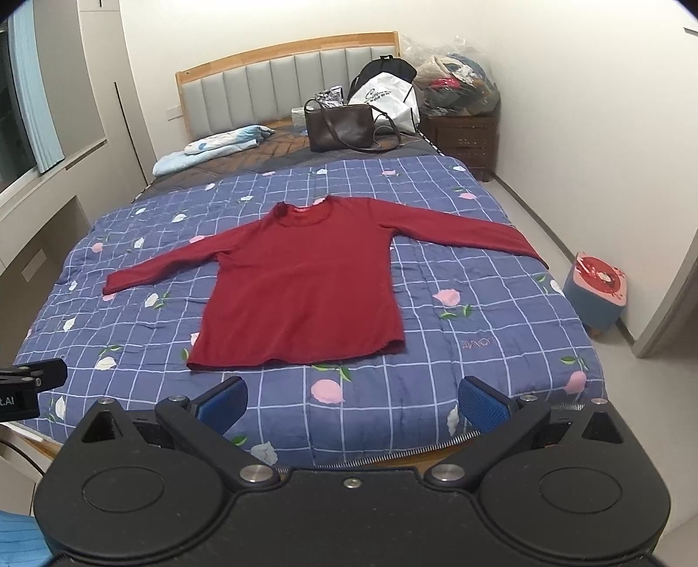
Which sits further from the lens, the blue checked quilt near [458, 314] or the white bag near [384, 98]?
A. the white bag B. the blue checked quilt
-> A.
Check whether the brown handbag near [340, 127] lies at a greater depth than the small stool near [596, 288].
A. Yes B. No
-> A.
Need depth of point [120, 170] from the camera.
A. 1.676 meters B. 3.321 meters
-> A.
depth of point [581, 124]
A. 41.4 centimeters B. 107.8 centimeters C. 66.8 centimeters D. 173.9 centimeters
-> B.
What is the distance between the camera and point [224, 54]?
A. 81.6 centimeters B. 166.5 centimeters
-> B.
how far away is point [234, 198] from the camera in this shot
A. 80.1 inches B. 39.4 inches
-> B.
